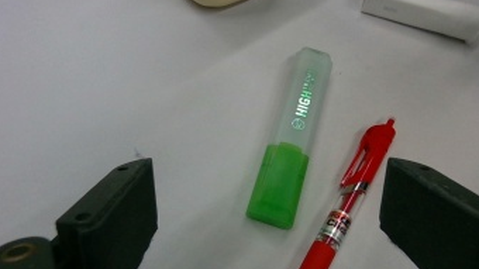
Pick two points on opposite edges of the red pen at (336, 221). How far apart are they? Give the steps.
Real span ~ 1.1 cm
Opposite edges: (327, 217), (347, 227)
Apparent span = sqrt((347 - 327)**2 + (227 - 217)**2) = 22 px
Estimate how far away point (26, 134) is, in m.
0.165
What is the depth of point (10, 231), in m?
0.141
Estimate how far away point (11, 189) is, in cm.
15.0
